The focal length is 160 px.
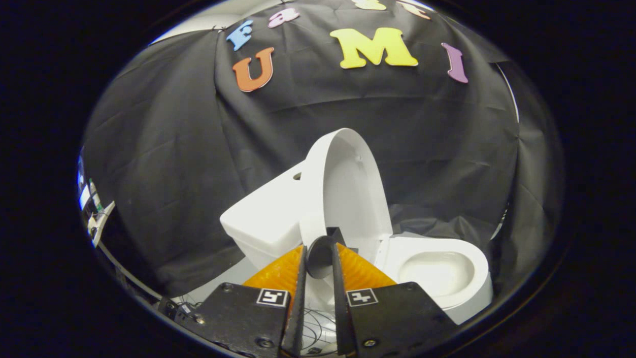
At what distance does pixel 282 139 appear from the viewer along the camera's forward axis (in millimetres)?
956

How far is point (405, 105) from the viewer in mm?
645

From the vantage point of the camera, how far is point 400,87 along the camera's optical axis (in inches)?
23.53

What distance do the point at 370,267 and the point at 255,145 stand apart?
104.8 cm

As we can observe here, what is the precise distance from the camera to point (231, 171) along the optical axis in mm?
981

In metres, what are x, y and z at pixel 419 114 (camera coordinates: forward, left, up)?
(0.640, -0.505, 0.379)

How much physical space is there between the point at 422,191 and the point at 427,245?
604 mm

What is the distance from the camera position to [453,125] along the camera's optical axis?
0.59 metres

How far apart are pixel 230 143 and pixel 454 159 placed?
136.6 centimetres

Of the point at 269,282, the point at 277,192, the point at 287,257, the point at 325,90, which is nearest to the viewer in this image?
the point at 269,282

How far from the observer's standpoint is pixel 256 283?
77mm

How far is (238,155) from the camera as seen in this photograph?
977mm

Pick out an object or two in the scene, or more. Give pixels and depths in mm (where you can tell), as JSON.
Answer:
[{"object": "creased black cloth wall", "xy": [161, 164]}, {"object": "boxy tank", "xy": [262, 220], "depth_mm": 184}, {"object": "oval bowl", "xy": [435, 268]}]

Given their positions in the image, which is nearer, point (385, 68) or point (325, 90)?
point (385, 68)

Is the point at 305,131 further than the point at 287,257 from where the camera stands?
Yes

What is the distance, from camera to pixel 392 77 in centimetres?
57.9

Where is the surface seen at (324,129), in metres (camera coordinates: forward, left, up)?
(0.848, -0.034, 0.308)

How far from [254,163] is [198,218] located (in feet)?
1.90
